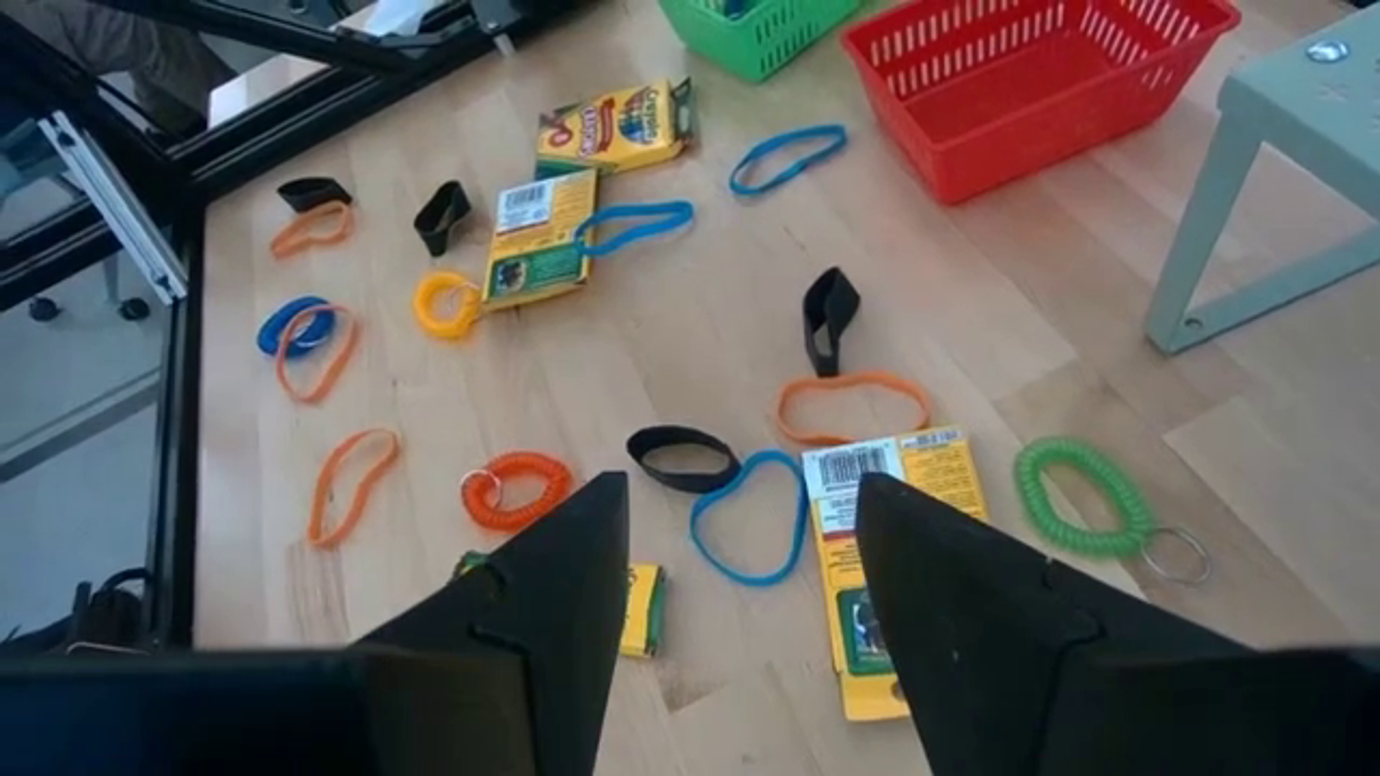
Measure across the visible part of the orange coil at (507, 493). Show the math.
Physical size ≈ 5.1 cm
Opposite edges: (472, 514), (560, 464)
Apparent size = sqrt((560 - 472)^2 + (514 - 464)^2) = 101 px
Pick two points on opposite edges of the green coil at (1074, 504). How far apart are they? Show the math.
Physical size ≈ 4.3 cm
Opposite edges: (1044, 535), (1116, 464)
Apparent size = sqrt((1116 - 1044)^2 + (535 - 464)^2) = 101 px
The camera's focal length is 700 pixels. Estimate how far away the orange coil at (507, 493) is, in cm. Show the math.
Depth = focal length * physical size / apparent size = 700 * 5.1 / 101 = 35.3 cm
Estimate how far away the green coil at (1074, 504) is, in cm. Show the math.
Depth = focal length * physical size / apparent size = 700 * 4.3 / 101 = 29.8 cm
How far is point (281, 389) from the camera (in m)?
0.456
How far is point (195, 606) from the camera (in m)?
0.390
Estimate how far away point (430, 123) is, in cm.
56.3
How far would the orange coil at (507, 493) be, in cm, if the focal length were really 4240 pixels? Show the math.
Depth = focal length * physical size / apparent size = 4240 * 5.1 / 101 = 214.1 cm
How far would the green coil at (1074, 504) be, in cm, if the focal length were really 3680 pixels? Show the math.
Depth = focal length * physical size / apparent size = 3680 * 4.3 / 101 = 156.7 cm
